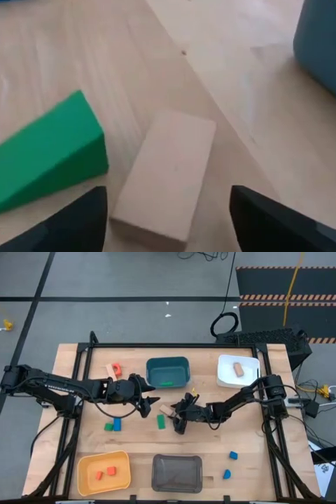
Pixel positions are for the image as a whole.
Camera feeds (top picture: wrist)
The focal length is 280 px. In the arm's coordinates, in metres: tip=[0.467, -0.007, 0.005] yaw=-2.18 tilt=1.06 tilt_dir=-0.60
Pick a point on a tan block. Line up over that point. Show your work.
Tan block: pixel (165, 179)
Going straight down, the gripper lands at: (167, 195)
Error right in the picture ≈ -0.001 m
Error up in the picture ≈ 0.005 m
Picture right, in the arm's axes = (cos(yaw), sin(yaw)) = (cos(-2.18), sin(-2.18)) = (-0.572, -0.820)
Picture up, in the arm's axes = (-sin(yaw), cos(yaw)) = (0.820, -0.572)
Move = error right * picture right + error up * picture up = -0.001 * (-0.572, -0.820) + 0.005 * (0.820, -0.572) = (0.005, -0.002) m
Goal = tip + move = (0.467, -0.007) + (0.005, -0.002) = (0.472, -0.009) m
Distance to move = sqrt(0.005^2 + (-0.002)^2) = 0.005 m
Lined up to begin with (within 0.02 m)? 0.005 < 0.02, so yes
